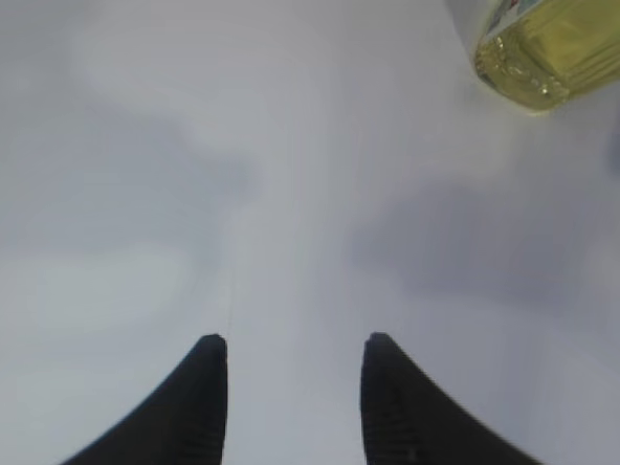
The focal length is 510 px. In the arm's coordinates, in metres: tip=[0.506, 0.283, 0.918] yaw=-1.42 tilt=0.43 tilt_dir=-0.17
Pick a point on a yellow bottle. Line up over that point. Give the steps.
Yellow bottle: pixel (547, 51)
Going straight down, the gripper lands at: (248, 306)
Gap right in the picture ≈ 0.143 m
Gap up in the picture ≈ 0.127 m
Picture right, in the arm's axes = (cos(yaw), sin(yaw)) = (cos(-1.42), sin(-1.42)) = (0.150, -0.989)
Picture up, in the arm's axes = (-sin(yaw), cos(yaw)) = (0.989, 0.150)
Move = gap right × picture right + gap up × picture up = 0.143 × (0.150, -0.989) + 0.127 × (0.989, 0.150) = (0.147, -0.122) m
New position = tip + move = (0.506, 0.283) + (0.147, -0.122) = (0.653, 0.161) m
Length of the move = √(0.147² + (-0.122)²) = 0.191 m
Lined up already (within 0.02 m)? 0.191 ≥ 0.02, so no
